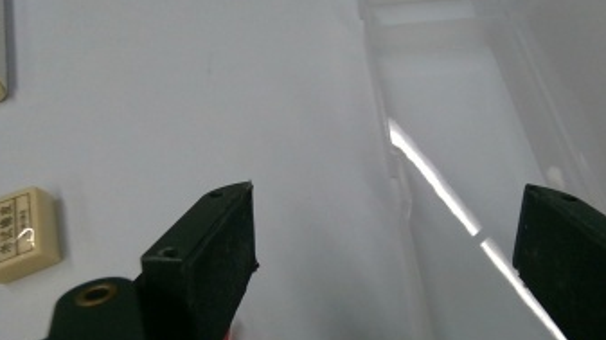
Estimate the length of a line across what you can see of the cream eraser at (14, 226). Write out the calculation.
Actual size ~ 3.3 cm
Edges: (10, 195), (21, 276)
Size in the image = sqrt((21 - 10)**2 + (276 - 195)**2) = 82 px
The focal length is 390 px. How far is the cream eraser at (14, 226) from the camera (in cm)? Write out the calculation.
Depth = focal length * actual size / size in the image = 390 * 3.3 / 82 = 15.7 cm
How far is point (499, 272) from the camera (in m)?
0.15
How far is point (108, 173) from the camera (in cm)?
17.8
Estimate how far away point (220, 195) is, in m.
0.09
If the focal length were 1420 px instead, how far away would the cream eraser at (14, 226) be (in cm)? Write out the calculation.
Depth = focal length * actual size / size in the image = 1420 * 3.3 / 82 = 57.1 cm
